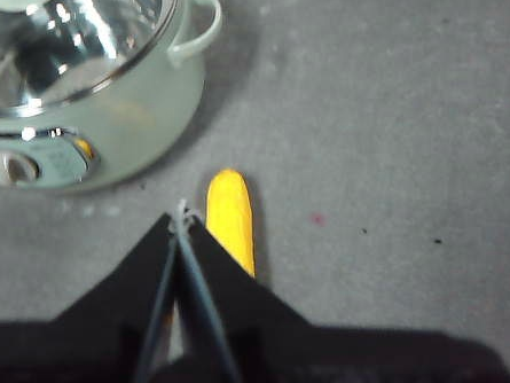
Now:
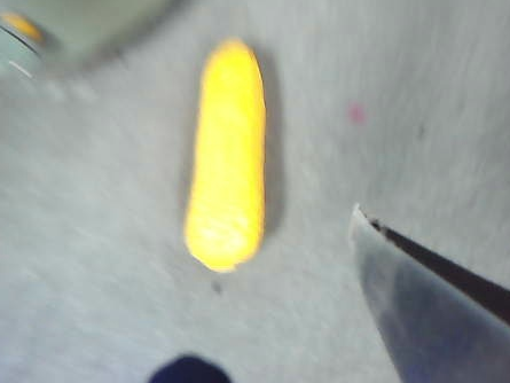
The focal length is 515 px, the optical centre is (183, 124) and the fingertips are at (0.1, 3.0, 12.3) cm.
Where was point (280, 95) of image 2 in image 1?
[262, 209]
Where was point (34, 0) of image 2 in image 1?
[89, 128]
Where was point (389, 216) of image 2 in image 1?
[349, 290]
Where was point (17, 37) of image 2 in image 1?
[77, 149]
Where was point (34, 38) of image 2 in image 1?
[87, 153]
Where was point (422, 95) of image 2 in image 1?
[362, 206]
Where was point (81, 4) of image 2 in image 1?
[122, 133]
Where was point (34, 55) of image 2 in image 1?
[84, 167]
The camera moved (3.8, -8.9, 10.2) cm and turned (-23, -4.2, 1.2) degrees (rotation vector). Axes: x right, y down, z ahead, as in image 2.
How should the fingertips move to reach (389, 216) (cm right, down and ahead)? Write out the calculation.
In image 1: (349, 290)
Lens distortion: small
With the camera's turn undone = (349, 290) rotated by (23, 4.2, -1.2) degrees = (385, 75)
Shift in y = 75 - 216 = -141 px
Pixels from centre = 75 - 124 = -49 px
Depth = (focal length × move down - pixels from centre × move ahead) / shift = (515 × (-8.9) - (-49) × 10.2) / (-141) = (-4583.5 - (-499.8)) / (-141) = -4083.7 / (-141) = 29.0 cm
Right of the camera = (x - centre x) × depth / focal length = (389 - 183) × 29.0 / 515 = 11.6 cm
Down from the camera = (y - centre y) × depth / focal length = (216 - 124) × 29.0 / 515 = 5.2 cm
Offset = (right, down, depth) - fingertips = (11.6, 5.2, 29.0) - (0.1, 3.0, 12.3) = (11.5, 2.2, 16.7) cm
Between the fingers? no
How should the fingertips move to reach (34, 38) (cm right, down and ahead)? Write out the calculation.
In image 1: (87, 153)
Lens distortion: small
With the camera's turn undone = (87, 153) rotated by (23, 4.2, -1.2) degrees = (120, -59)
Shift in y = -59 - 38 = -97 px
Pixels from centre = -59 - 124 = -183 px
Depth = (focal length × move down - pixels from centre × move ahead) / shift = (515 × (-8.9) - (-183) × 10.2) / (-97) = (-4583.5 - (-1866.6)) / (-97) = -2716.9 / (-97) = 28.0 cm
Right of the camera = (x - centre x) × depth / focal length = (34 - 183) × 28.0 / 515 = -8.1 cm
Down from the camera = (y - centre y) × depth / focal length = (38 - 124) × 28.0 / 515 = -4.7 cm
Offset = (right, down, depth) - fingertips = (-8.1, -4.7, 28.0) - (0.1, 3.0, 12.3) = (-8.2, -7.7, 15.7) cm
Between the fingers? no
